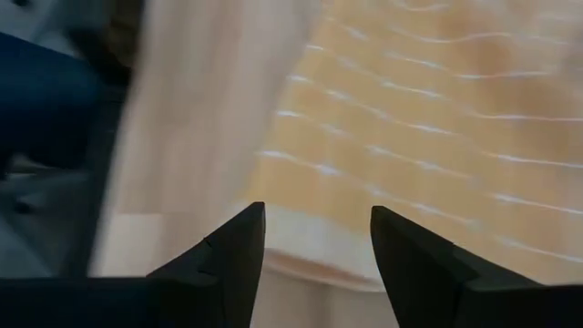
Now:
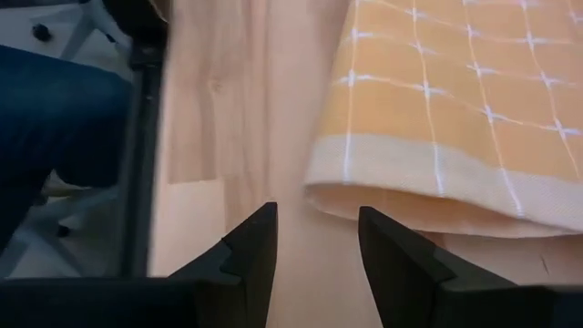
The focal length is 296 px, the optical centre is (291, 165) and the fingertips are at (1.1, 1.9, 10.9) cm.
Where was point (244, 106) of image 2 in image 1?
[191, 153]
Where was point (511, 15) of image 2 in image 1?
[421, 105]
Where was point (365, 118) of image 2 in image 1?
[270, 191]
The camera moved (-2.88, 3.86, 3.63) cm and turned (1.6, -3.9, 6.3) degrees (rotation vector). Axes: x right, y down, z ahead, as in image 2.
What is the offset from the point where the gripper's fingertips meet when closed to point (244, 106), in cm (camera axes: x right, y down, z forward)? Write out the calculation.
In image 1: (191, 153)
Lens distortion: small
With the camera's turn undone = (191, 153) rotated by (-1.6, 3.9, -6.3) degrees = (213, 171)
Parallax in y = 171 - 106 = 65 px
Pixels from centre = 171 - 165 = 6 px
Depth = (focal length * move down - pixels from centre * move ahead) / parallax = (296 * 3.86 - 6 * 3.63) / 65 = (1142.56 - 21.78) / 65 = 1120.78 / 65 = 17.2 cm
Right of the camera = (x - centre x) * depth / focal length = (244 - 291) * 17.2 / 296 = -2.7 cm
Down from the camera = (y - centre y) * depth / focal length = (106 - 165) * 17.2 / 296 = -3.4 cm
Offset = (right, down, depth) - fingertips = (-2.7, -3.4, 17.2) - (1.1, 1.9, 10.9) = (-3.8, -5.3, 6.3) cm
Between the fingers? no
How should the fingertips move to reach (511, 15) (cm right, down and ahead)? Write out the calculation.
In image 1: (421, 105)
Lens distortion: small
With the camera's turn undone = (421, 105) rotated by (-1.6, 3.9, -6.3) degrees = (438, 96)
Parallax in y = 96 - 15 = 81 px
Pixels from centre = 96 - 165 = -69 px
Depth = (focal length * move down - pixels from centre * move ahead) / parallax = (296 * 3.86 - (-69) * 3.63) / 81 = (1142.56 - (-250.47)) / 81 = 1393.03 / 81 = 17.2 cm
Right of the camera ≈ 13.0 cm
Down from the camera ≈ -8.9 cm
Offset = (right, down, depth) - fingertips = (13.0, -8.9, 17.2) - (1.1, 1.9, 10.9) = (11.9, -10.8, 6.3) cm
Between the fingers? no
